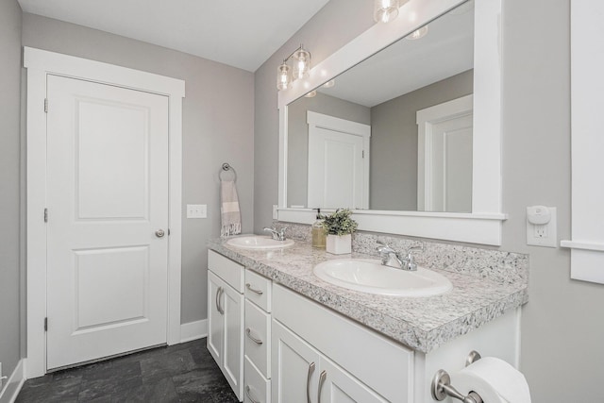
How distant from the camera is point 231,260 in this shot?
1.54 meters

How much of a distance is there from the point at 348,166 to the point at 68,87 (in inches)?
75.6

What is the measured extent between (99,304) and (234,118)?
174 centimetres

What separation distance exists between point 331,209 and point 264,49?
55.8 inches

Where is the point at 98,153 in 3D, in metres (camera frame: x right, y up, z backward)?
(-1.41, 0.33, -1.97)

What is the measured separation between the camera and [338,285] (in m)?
0.87

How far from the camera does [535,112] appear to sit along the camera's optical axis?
0.86 meters

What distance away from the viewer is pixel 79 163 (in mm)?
1917

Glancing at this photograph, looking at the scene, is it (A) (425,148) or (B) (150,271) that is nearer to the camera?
(A) (425,148)

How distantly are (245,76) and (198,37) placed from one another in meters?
0.56

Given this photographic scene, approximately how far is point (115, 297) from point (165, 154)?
1098mm

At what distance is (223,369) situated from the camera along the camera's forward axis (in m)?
1.66

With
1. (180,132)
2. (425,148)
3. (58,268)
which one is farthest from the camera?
(180,132)

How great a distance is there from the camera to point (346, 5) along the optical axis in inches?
61.2

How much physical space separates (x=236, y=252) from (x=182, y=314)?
1.20 m

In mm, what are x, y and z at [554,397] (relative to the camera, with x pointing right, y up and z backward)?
(741, -576, -835)

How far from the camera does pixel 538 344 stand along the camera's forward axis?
0.86 meters

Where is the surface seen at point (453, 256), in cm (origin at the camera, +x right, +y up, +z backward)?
(56, -20, -105)

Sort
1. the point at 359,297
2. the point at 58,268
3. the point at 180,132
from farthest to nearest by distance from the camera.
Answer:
1. the point at 180,132
2. the point at 58,268
3. the point at 359,297

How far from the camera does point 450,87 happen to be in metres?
1.09

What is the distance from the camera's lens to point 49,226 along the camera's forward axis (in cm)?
184

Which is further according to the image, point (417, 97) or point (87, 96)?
point (87, 96)
